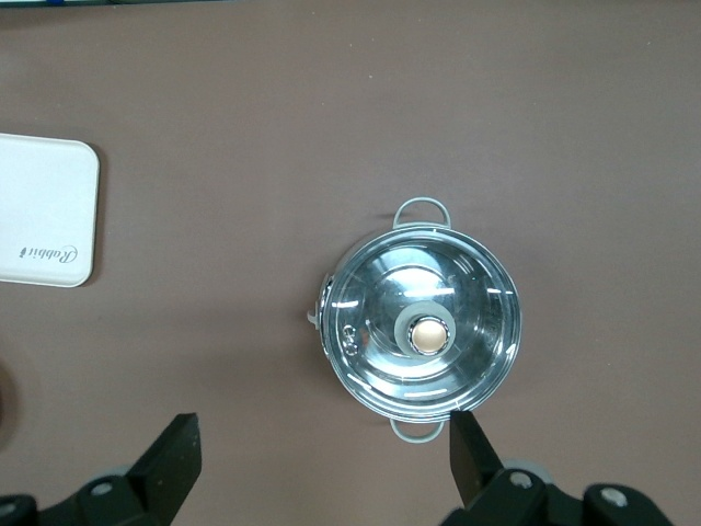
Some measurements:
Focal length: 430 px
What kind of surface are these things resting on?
They are on a plain, flat, brownish-grey surface.

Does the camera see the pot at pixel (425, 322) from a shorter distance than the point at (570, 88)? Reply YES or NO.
YES.

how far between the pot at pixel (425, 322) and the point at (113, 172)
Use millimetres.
518 millimetres.

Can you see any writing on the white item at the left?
Yes, there is.

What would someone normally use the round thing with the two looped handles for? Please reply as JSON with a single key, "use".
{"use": "cooking food"}

